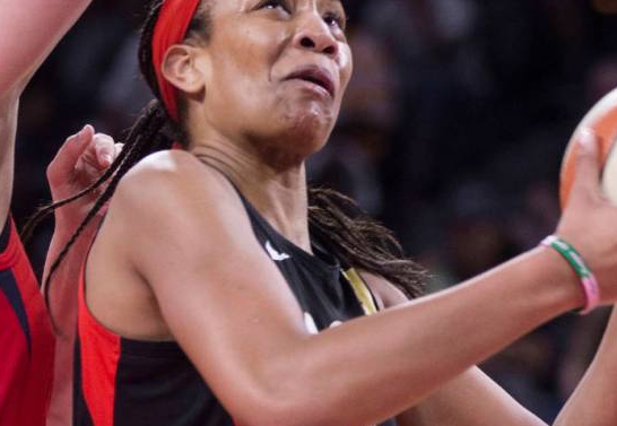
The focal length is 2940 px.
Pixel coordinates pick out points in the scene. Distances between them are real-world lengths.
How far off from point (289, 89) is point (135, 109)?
500 inches

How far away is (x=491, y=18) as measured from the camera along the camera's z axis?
19.9 meters

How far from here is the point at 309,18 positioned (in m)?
5.49

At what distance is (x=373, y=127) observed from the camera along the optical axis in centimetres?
1788

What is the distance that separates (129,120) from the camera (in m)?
17.7

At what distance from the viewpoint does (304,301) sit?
517 cm

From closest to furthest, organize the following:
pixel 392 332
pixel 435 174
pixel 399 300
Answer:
pixel 392 332 < pixel 399 300 < pixel 435 174

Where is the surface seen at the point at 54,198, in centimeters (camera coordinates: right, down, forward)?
(-56, -3, 643)

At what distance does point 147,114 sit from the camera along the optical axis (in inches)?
237

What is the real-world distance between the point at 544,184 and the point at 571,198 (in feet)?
44.2

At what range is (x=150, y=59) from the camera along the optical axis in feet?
19.2

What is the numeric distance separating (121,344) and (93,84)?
1463 cm

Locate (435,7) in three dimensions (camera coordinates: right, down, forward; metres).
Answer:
(0.85, -1.38, 19.72)

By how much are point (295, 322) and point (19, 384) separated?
3.54 feet

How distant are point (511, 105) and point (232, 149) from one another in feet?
48.3

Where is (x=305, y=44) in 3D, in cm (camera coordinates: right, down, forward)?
(-1, -31, 542)

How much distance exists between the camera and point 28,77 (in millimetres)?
5397

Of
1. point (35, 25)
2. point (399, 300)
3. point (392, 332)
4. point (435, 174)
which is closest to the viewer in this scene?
point (392, 332)

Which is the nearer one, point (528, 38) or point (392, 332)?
point (392, 332)

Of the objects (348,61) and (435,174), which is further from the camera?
(435,174)

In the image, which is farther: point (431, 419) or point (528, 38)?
point (528, 38)

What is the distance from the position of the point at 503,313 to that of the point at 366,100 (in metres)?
13.7

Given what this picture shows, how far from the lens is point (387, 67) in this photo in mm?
18730
